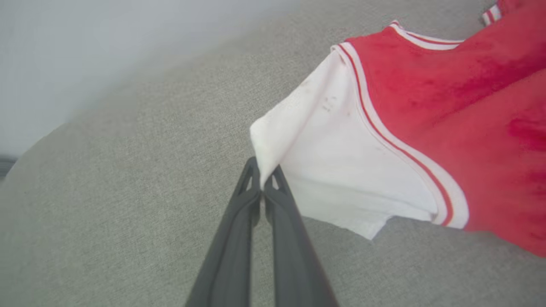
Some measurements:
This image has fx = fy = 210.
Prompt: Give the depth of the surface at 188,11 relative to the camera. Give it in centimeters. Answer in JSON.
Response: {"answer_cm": 36.7}

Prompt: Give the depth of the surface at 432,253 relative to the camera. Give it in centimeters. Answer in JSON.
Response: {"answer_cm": 15.5}

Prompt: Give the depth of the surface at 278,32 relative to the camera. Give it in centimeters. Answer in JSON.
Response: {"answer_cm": 26.2}

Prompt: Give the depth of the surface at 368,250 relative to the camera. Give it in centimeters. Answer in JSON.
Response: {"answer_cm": 16.0}

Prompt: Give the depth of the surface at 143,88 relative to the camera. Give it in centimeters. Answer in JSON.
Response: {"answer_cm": 26.4}

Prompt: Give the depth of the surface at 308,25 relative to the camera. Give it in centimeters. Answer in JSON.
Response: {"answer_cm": 25.8}

